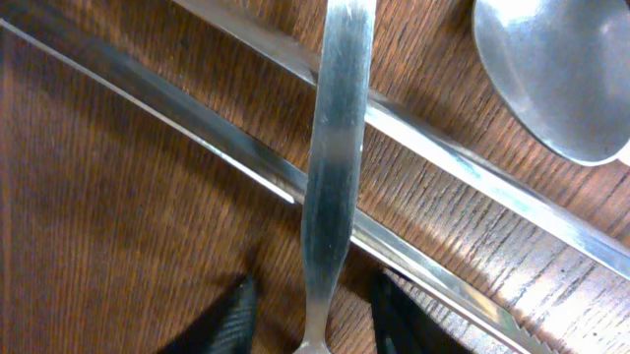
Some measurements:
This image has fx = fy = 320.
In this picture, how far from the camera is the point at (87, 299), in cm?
I'd say 10.6cm.
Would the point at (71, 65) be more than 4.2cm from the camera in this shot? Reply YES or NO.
YES
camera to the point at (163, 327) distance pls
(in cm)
Estimated at 10.9cm.
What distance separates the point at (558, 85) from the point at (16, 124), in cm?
12.9cm or so.
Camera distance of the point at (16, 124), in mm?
It's roughly 83mm from the lens.
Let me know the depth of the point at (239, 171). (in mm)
Somewhere near 84mm.
